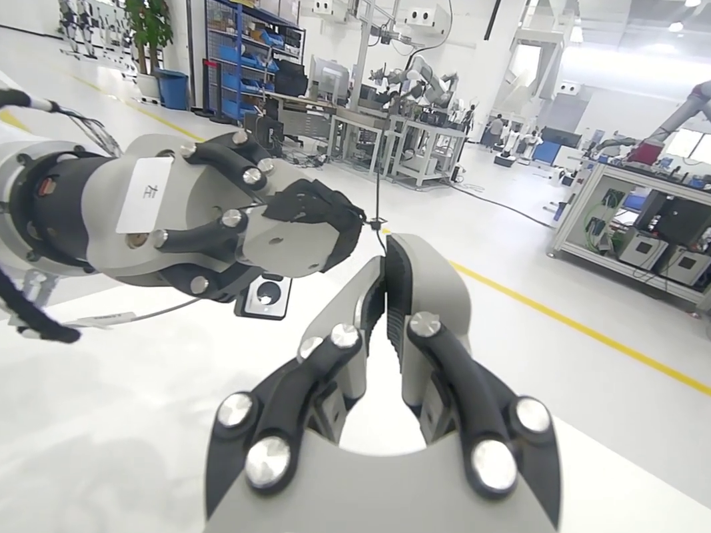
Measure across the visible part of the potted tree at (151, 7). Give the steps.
True span ≈ 54.6 cm
Opposite edges: (126, 14), (166, 3)
Apparent span = √((166 - 126)² + (14 - 3)²) = 41 px
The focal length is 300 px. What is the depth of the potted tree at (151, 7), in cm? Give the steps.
Depth = focal length · true span / apparent span = 300 · 54.6 / 41 = 399.5 cm
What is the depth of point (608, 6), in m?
4.891
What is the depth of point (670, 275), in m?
2.517
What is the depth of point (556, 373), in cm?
151.1
